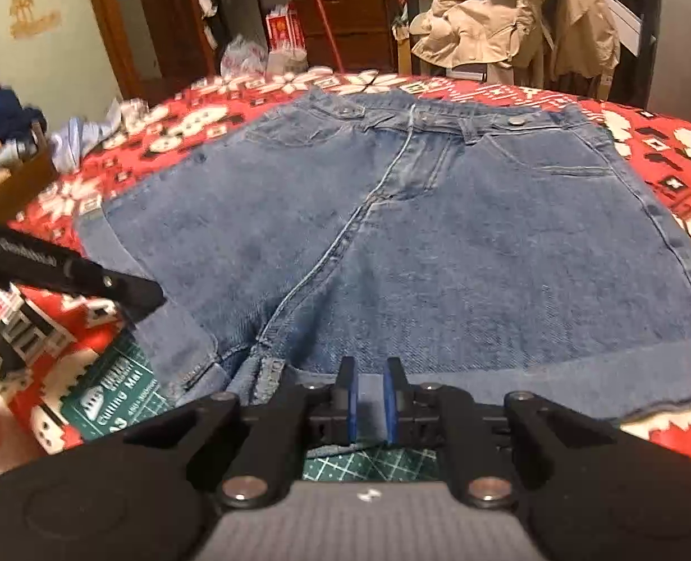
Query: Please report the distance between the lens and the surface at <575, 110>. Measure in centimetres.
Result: 35.8 centimetres
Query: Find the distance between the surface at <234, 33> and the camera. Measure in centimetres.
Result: 214.3 centimetres
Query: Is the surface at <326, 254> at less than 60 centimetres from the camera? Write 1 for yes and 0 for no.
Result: 1
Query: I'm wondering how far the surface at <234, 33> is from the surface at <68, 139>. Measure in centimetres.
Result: 135.3 centimetres
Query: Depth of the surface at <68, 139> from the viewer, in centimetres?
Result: 126.1 centimetres
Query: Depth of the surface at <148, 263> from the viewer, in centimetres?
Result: 28.7 centimetres
